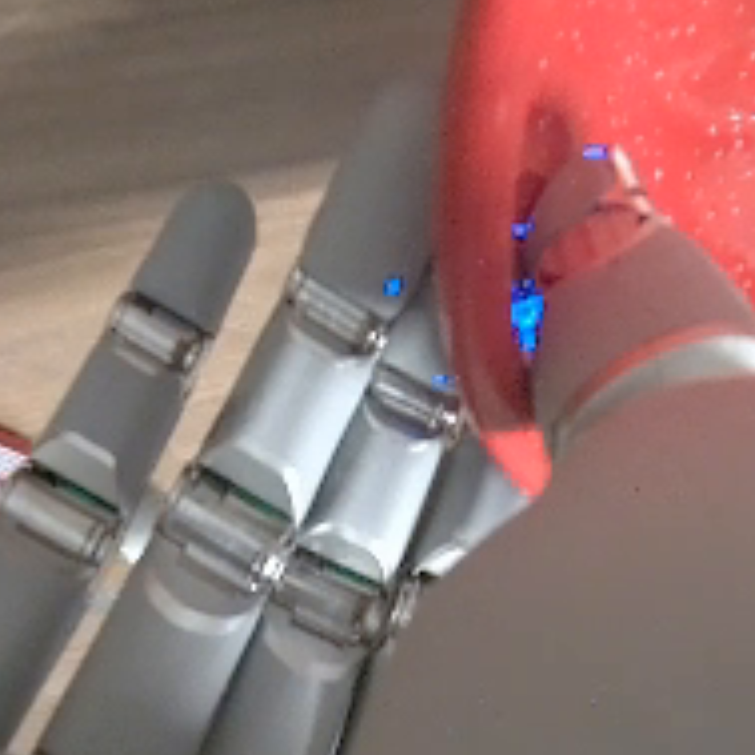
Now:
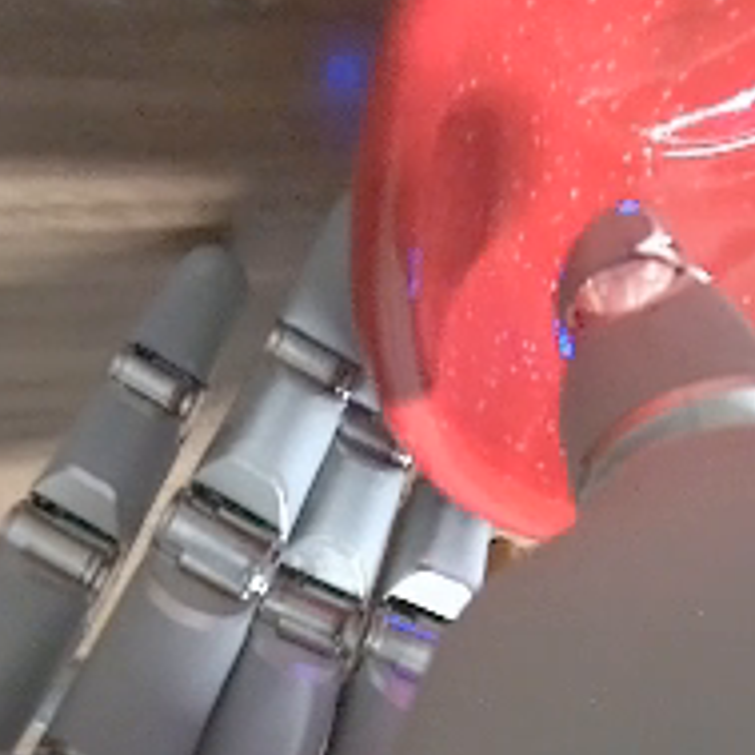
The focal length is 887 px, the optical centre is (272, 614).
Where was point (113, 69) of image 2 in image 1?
out of view
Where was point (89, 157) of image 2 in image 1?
out of view
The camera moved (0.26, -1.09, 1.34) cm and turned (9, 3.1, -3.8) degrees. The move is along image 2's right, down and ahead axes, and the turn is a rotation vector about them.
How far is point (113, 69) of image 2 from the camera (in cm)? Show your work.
Match in image 1: out of view, so can't triangulate
Depth ~ 12.5 cm
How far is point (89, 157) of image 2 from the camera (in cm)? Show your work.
Match in image 1: out of view, so can't triangulate
Depth ~ 13.5 cm
